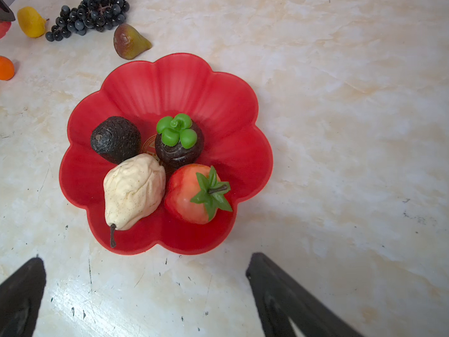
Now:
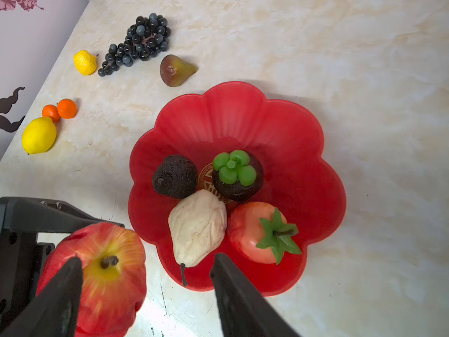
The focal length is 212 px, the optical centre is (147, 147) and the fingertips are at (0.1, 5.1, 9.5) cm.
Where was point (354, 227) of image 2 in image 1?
[277, 194]
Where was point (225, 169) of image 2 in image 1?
[168, 130]
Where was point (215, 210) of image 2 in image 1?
[154, 172]
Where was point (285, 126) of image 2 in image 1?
[227, 98]
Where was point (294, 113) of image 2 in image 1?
[236, 86]
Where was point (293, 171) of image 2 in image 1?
[229, 140]
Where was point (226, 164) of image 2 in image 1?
[169, 125]
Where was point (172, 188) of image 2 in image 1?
[110, 146]
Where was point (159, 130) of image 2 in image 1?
[104, 94]
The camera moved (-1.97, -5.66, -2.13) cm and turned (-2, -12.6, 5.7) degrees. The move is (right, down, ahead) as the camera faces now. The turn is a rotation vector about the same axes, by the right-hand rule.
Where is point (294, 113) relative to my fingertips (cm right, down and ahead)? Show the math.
Match in image 1: (236, 86)
Lens distortion: small
Corrected for the turn = (236, 86) rotated by (2, 12.6, -5.7) degrees = (291, 57)
Disparity in y = 57 − 113 = -56 px
Pixels from centre = 57 − 147 = -90 px
Depth = (focal length × move down − pixels from centre × move ahead) / disparity = (212 × (-5.66) − (-90) × (-2.13)) / (-56) = (-1199.92 − 191.7) / (-56) = -1391.62 / (-56) = 24.9 cm
Right of the camera ≈ 17.4 cm
Down from the camera ≈ -3.7 cm
Offset = (right, down, depth) − fingertips = (17.4, -3.7, 24.9) − (0.1, 5.1, 9.5) = (17.3, -8.8, 15.4) cm
Between the fingers? no
